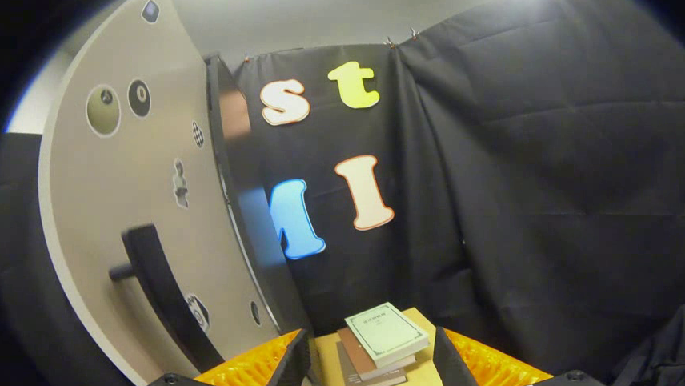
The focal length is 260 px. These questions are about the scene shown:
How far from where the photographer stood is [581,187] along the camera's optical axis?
19.13 inches

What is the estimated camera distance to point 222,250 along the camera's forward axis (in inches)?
12.29

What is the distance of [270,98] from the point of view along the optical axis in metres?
0.920

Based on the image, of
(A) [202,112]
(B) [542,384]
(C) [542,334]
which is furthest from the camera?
(C) [542,334]

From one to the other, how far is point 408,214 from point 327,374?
2.381 ft

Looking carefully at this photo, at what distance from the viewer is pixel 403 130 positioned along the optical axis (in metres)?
0.999

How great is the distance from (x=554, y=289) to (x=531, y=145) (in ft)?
1.733

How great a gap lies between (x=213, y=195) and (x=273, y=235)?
1.056 feet

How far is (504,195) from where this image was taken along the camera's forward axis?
28.14 inches

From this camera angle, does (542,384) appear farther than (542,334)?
No

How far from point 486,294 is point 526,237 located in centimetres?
30.1

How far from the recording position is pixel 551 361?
48.5cm

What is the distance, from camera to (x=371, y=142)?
39.70 inches

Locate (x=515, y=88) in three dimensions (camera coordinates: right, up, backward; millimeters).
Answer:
(530, 409, -621)

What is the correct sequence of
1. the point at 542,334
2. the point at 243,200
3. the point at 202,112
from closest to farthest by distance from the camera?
the point at 202,112, the point at 243,200, the point at 542,334

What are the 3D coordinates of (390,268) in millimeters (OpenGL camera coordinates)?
(189, -342, -970)

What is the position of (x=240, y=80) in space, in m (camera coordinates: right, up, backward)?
(-0.416, 0.523, -0.884)

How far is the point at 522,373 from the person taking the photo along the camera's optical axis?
61mm

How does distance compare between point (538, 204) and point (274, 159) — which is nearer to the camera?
point (538, 204)

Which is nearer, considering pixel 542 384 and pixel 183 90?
pixel 542 384

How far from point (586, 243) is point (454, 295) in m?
0.593

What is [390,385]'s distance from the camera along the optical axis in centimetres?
49.1

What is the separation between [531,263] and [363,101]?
0.952 metres
